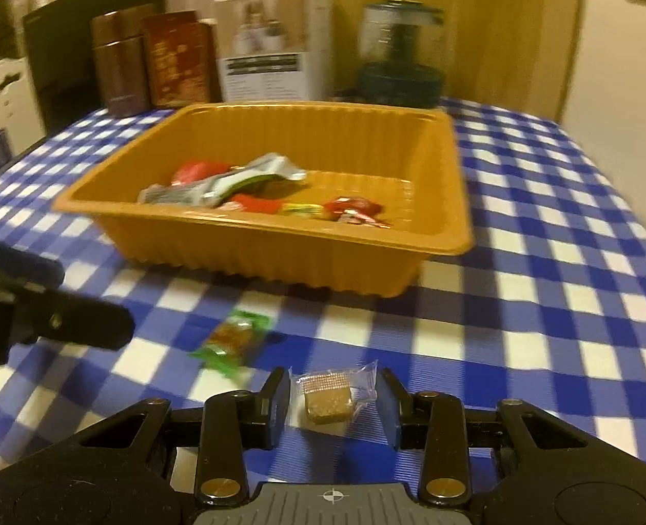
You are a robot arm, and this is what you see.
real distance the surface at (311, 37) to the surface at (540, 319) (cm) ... 43.0
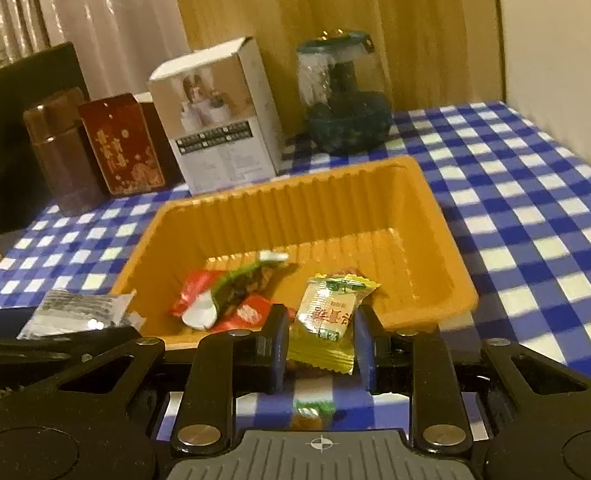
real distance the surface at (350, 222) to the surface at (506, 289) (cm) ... 16.9
